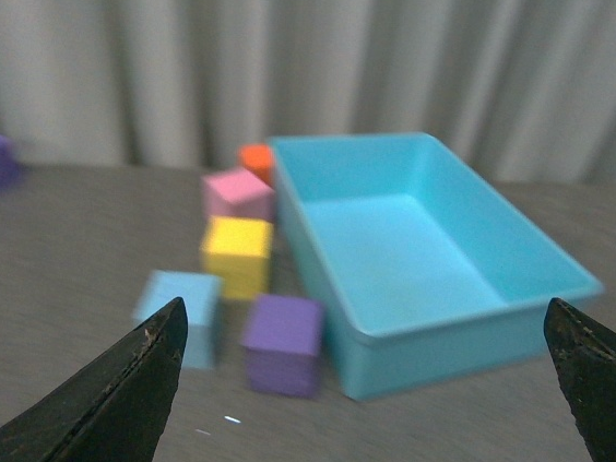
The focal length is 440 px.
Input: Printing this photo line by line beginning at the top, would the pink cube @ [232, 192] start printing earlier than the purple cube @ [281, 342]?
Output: yes
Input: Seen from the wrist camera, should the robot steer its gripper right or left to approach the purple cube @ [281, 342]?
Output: left
